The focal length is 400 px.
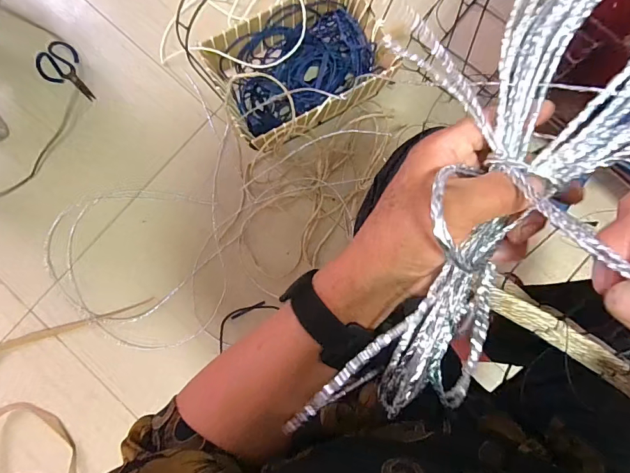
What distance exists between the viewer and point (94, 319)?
0.89m

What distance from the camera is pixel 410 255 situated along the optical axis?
223mm

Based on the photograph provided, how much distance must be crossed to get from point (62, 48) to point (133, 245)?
1.641ft

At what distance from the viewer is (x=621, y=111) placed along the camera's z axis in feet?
0.73

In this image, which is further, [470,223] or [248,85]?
[248,85]

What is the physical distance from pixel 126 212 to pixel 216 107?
1.026ft

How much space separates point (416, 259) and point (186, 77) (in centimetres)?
86.5

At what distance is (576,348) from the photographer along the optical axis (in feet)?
1.01

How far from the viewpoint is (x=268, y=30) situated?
837 mm

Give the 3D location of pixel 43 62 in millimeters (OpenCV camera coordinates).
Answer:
(-640, -410, 950)

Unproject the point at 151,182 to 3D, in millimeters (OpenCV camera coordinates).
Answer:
(-373, -123, 919)

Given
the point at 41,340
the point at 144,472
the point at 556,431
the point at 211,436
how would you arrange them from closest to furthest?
the point at 144,472
the point at 211,436
the point at 556,431
the point at 41,340

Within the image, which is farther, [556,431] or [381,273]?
[556,431]

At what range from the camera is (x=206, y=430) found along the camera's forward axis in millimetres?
273

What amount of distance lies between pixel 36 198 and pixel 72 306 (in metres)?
0.26

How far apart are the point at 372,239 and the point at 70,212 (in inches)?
35.56

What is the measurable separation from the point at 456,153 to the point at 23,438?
3.556 feet

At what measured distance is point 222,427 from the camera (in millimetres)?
271

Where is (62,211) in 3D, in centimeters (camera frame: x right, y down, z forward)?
(-57.4, -5.6, 91.8)

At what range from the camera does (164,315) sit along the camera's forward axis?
884mm

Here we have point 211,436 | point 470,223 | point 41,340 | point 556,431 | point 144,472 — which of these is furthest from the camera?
point 41,340

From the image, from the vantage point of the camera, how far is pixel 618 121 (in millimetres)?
221

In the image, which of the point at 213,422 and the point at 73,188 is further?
the point at 73,188
